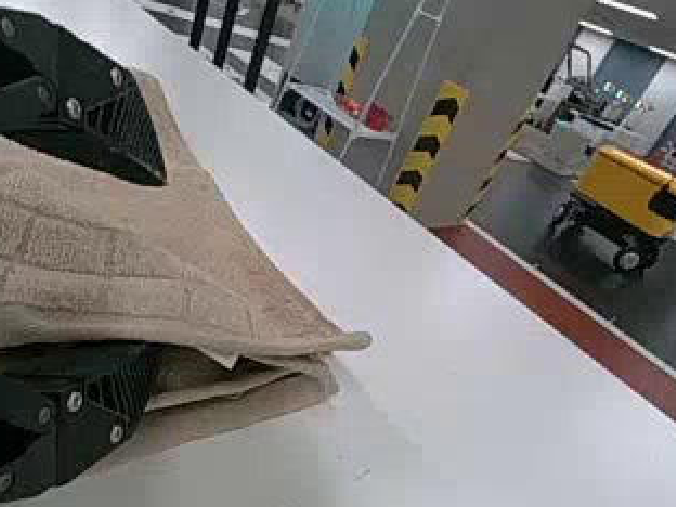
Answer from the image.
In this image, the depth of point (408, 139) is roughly 2.356 m.
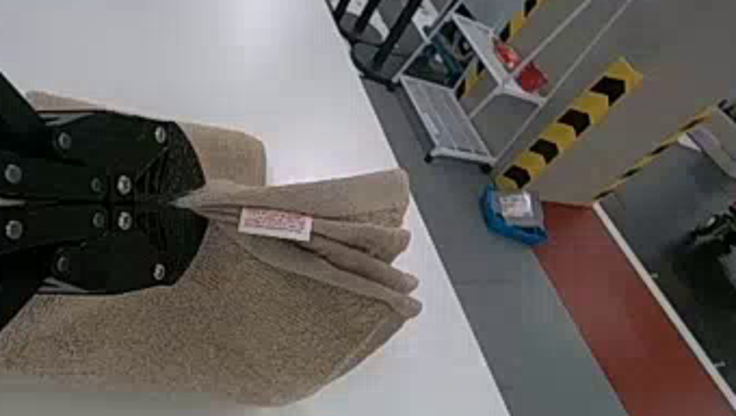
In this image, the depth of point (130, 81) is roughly 0.439 m.
